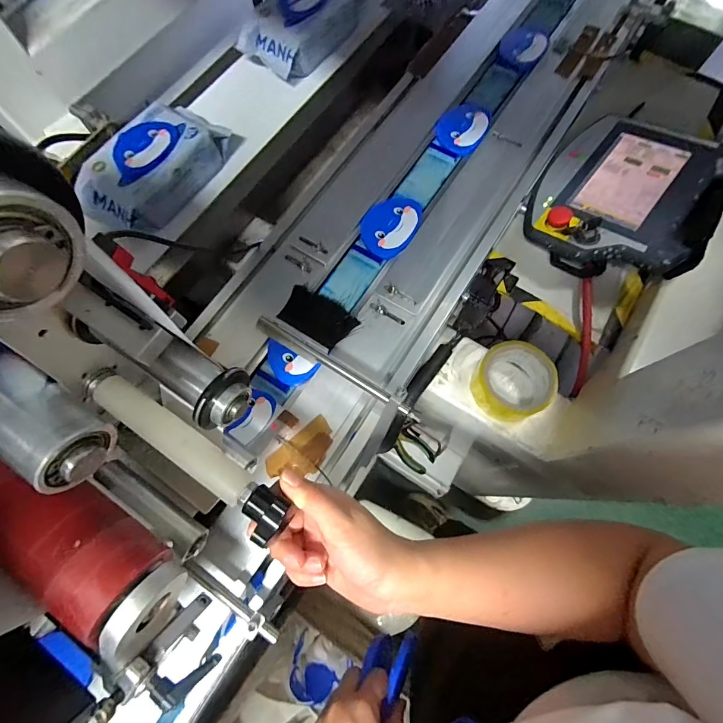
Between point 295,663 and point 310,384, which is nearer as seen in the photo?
point 310,384

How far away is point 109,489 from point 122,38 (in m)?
0.855

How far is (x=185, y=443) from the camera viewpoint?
0.294 meters

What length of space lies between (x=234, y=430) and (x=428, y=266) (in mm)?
301

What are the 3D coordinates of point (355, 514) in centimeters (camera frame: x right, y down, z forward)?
(-0.4, 10.8, 27.5)

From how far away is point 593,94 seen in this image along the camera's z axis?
1.952 ft

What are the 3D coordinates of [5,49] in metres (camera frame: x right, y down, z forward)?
(-0.547, -0.478, 0.596)

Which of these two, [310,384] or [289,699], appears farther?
[289,699]

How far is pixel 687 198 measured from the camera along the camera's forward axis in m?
0.474

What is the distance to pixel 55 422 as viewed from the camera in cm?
14.1

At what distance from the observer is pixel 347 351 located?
453 mm

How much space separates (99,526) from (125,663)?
0.311 ft

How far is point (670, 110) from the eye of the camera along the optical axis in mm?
604

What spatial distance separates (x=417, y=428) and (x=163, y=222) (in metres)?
0.565

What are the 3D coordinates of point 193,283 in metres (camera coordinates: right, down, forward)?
(-0.251, -0.116, 0.580)

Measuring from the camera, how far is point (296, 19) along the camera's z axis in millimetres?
591

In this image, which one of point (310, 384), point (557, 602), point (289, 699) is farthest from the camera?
point (289, 699)

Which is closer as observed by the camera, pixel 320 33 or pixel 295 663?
pixel 320 33

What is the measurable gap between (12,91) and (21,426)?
0.807m

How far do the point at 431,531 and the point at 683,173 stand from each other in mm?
981

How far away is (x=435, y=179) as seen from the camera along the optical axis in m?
0.538

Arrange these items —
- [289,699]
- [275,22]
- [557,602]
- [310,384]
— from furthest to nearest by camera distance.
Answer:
1. [289,699]
2. [275,22]
3. [310,384]
4. [557,602]

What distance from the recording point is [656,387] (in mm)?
350
